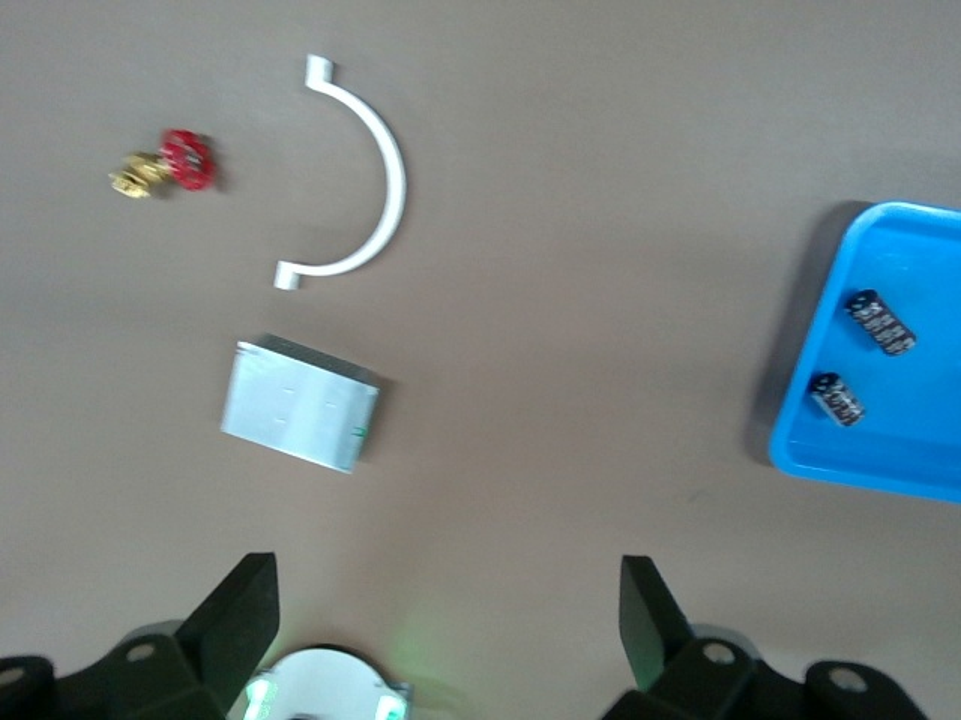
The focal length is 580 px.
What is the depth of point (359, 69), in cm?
48.7
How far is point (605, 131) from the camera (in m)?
0.497
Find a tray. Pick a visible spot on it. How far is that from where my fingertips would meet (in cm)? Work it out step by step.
Where the fingertips would meet: at (448, 586), depth ≈ 16.4 cm
Tray: at (901, 435), depth ≈ 57.6 cm
Ahead = object depth − fingertip depth = 57.6 − 16.4 = 41.2 cm
Right of the fingertips ≈ 42.6 cm
Down from the fingertips ≈ 0.7 cm
Straight-line distance = √(ahead² + right² + down²) = √(41.2² + 42.6² + 0.7²) = 59.3 cm
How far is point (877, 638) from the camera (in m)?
0.660
